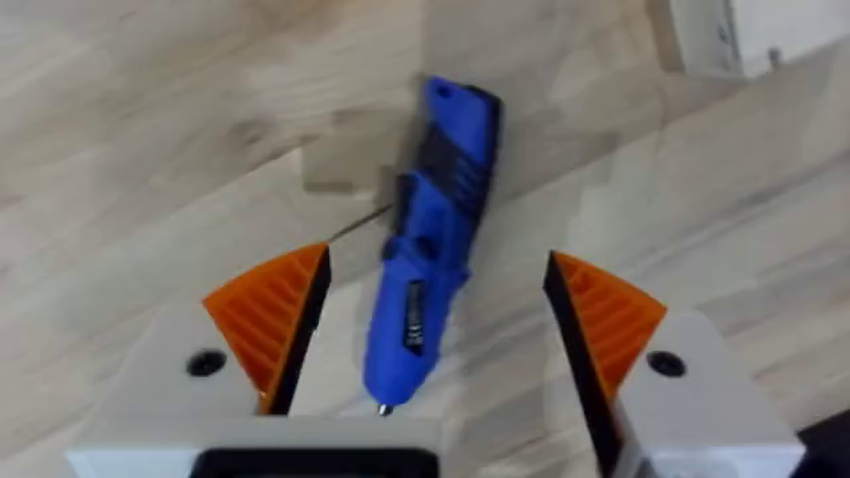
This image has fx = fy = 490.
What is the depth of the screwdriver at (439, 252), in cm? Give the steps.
Actual size ≈ 4.9 cm
Edge pixels: (387, 240), (468, 260)
Apparent size = √((468 − 387)² + (260 − 240)²) = 83 px
Depth = focal length × actual size ÷ apparent size = 490 × 4.9 ÷ 83 = 28.9 cm
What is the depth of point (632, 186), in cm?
31.8
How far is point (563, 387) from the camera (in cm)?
37.8
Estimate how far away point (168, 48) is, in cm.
25.7
